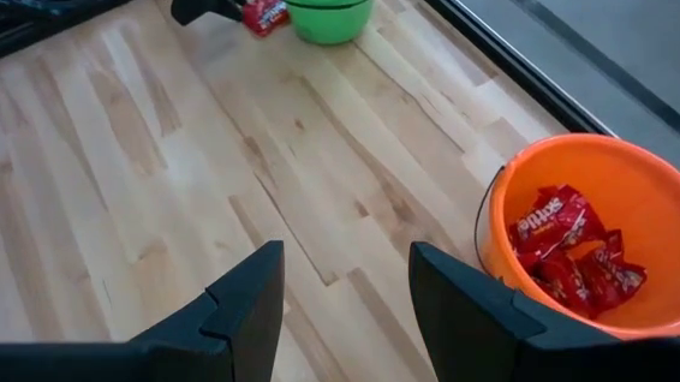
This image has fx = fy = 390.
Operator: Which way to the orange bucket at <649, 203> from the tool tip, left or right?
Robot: right
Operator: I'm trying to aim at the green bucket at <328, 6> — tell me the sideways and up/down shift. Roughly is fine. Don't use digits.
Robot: left two millimetres, then up one hundred six millimetres
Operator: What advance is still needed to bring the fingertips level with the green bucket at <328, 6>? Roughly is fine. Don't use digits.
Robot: four hundred thirty-five millimetres
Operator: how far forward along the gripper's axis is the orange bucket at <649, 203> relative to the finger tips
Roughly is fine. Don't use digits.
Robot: two hundred thirteen millimetres
